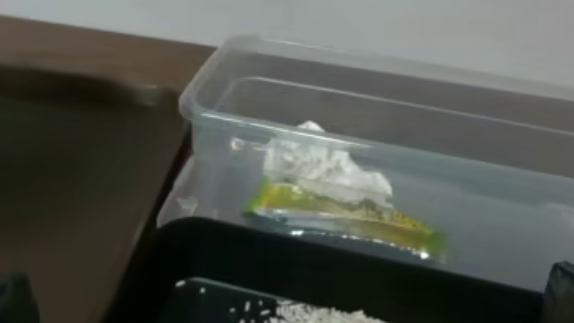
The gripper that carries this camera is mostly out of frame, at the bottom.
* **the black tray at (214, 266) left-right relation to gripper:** left
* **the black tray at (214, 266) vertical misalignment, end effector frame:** down by 0.132 m
